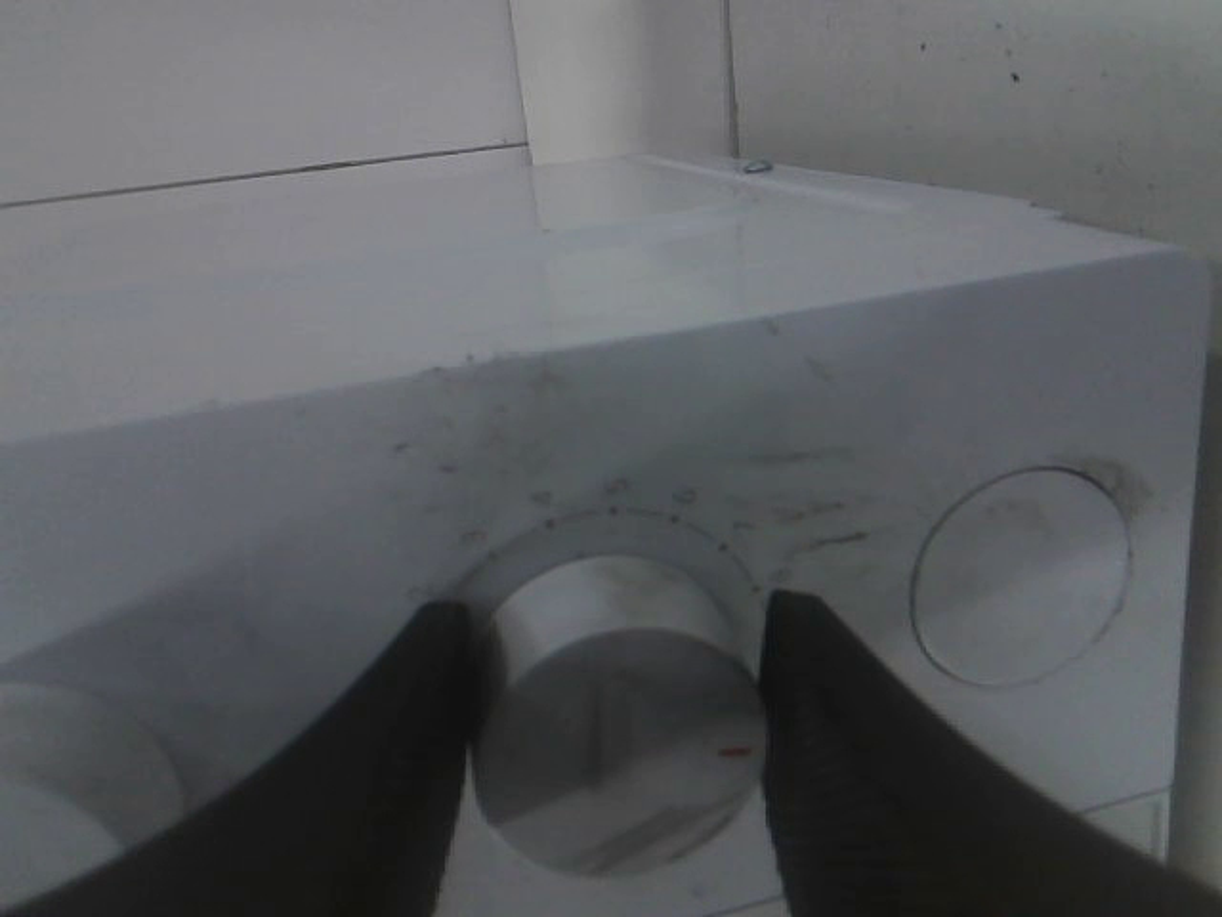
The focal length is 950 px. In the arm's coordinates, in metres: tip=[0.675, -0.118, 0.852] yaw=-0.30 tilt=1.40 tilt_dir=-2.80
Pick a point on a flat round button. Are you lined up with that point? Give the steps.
Flat round button: at (1022, 575)
Where the gripper would land if lowered vertically: (611, 668)
Gap right in the image ≈ -0.005 m (measured parallel to the ground, though from here the point appears right of the landing spot)
Gap up in the image ≈ -0.011 m (measured parallel to the ground, though from here the point appears above the landing spot)
Image right, in the arm's axes = (cos(yaw), sin(yaw)) = (cos(-0.30), sin(-0.30)) = (0.955, -0.296)
Image up, in the arm's axes = (-sin(yaw), cos(yaw)) = (0.296, 0.955)
Move = gap right * image right + gap up * image up = -0.005 * (0.955, -0.296) + (-0.011) * (0.296, 0.955) = (-0.008, -0.009) m
New position = tip + move = (0.675, -0.118) + (-0.008, -0.009) = (0.667, -0.127) m
Length of the move = sqrt((-0.008)^2 + (-0.009)^2) = 0.012 m
Lined up (within 0.02 m)? 0.012 < 0.02, so yes
